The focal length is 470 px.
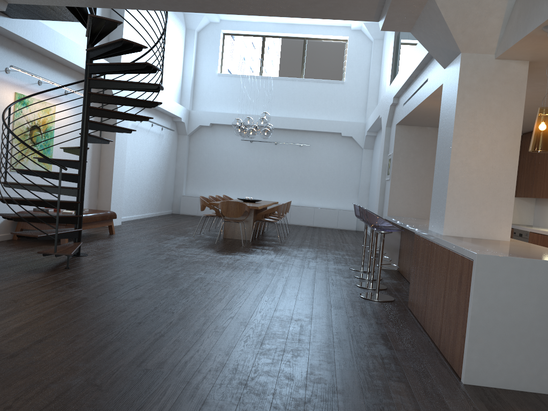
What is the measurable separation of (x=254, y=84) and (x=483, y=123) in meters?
11.6

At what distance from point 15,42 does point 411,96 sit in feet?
20.0

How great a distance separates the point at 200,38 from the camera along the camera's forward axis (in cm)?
1539

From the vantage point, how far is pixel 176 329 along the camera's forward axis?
371cm

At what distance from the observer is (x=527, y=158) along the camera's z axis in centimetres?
825

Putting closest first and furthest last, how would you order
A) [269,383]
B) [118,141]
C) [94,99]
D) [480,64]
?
1. [269,383]
2. [480,64]
3. [94,99]
4. [118,141]

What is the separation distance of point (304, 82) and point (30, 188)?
10409 millimetres

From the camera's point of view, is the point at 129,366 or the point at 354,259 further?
the point at 354,259

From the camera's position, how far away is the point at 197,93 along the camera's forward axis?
15461mm

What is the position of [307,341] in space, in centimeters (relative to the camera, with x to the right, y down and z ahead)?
(27, 106, 370)

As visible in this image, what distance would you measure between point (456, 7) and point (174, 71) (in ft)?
37.7

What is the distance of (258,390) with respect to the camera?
2.74 m

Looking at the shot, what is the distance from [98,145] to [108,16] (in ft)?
8.88

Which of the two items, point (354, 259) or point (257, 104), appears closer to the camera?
point (354, 259)

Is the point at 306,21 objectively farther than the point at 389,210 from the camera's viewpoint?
Yes

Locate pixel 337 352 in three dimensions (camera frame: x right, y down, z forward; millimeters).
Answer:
(470, 1085, 3491)

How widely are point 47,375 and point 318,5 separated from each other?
3.94 metres

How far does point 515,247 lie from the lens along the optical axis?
12.3ft

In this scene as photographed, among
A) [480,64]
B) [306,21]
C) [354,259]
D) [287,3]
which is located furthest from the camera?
[306,21]

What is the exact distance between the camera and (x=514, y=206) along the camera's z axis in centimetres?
865

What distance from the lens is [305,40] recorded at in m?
15.3

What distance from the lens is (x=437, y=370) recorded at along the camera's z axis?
3.31m

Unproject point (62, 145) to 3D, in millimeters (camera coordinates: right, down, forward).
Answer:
(-3842, -1096, 8637)
